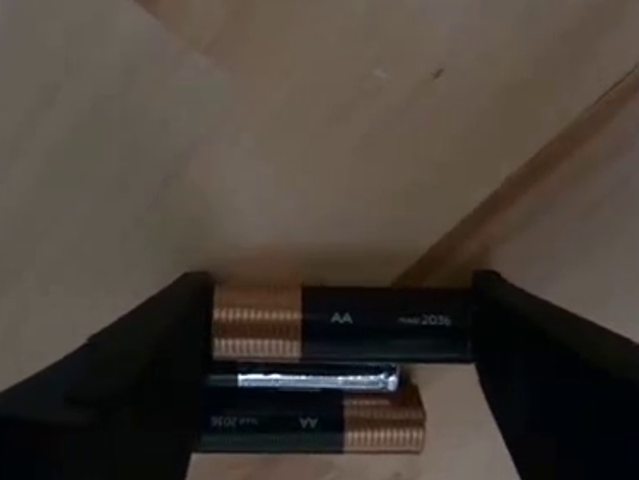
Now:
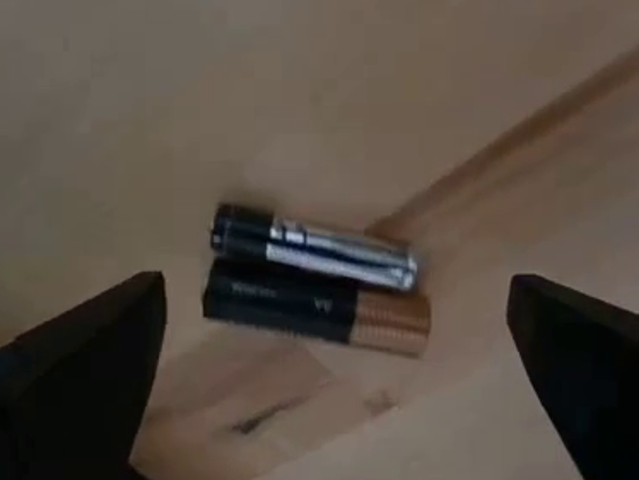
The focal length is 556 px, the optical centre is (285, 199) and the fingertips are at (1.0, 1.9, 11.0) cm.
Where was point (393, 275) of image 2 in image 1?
[377, 380]
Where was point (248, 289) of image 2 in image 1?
[227, 422]
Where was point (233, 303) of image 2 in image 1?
[215, 436]
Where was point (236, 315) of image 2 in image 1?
[222, 446]
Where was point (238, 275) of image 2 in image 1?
[213, 408]
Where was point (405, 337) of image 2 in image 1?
[400, 435]
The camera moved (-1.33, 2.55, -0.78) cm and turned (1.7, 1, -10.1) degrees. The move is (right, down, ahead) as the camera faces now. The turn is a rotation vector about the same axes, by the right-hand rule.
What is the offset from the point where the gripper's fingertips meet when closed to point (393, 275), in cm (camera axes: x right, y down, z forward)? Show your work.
Same point in image 1: (377, 380)
Lens distortion: small
Corrected for the turn = (377, 380) rotated by (-1.7, -1, 10.1) degrees = (333, 411)
Parallax in y = 411 - 275 = 136 px
Pixels from centre = 411 - 199 = 212 px
Depth = (focal length * move down - pixels from centre * move ahead) / parallax = (556 * 2.55 - 212 * (-0.78)) / 136 = (1417.8 - (-165.36)) / 136 = 1583.16 / 136 = 11.6 cm
Right of the camera = (x - centre x) * depth / focal length = (393 - 285) * 11.6 / 556 = 2.3 cm
Down from the camera = (y - centre y) * depth / focal length = (275 - 199) * 11.6 / 556 = 1.6 cm
From the fingertips = (right, down, depth) - fingertips = (2.3, 1.6, 11.6) - (1.0, 1.9, 11.0) = (1.3, -0.3, 0.6) cm
Is that point where the fingertips would close? maybe
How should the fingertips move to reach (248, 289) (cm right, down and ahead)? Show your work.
Same point in image 1: (227, 422)
Lens distortion: small
Corrected for the turn = (227, 422) rotated by (-1.7, -1, 10.1) degrees = (176, 427)
Parallax in y = 427 - 289 = 138 px
Pixels from centre = 427 - 199 = 228 px
Depth = (focal length * move down - pixels from centre * move ahead) / parallax = (556 * 2.55 - 228 * (-0.78)) / 138 = (1417.8 - (-177.84)) / 138 = 1595.64 / 138 = 11.6 cm
Right of the camera = (x - centre x) * depth / focal length = (248 - 285) * 11.6 / 556 = -0.8 cm
Down from the camera = (y - centre y) * depth / focal length = (289 - 199) * 11.6 / 556 = 1.9 cm
From the fingertips = (right, down, depth) - fingertips = (-0.8, 1.9, 11.6) - (1.0, 1.9, 11.0) = (-1.8, 0.0, 0.6) cm
Is that point where the fingertips would close? maybe
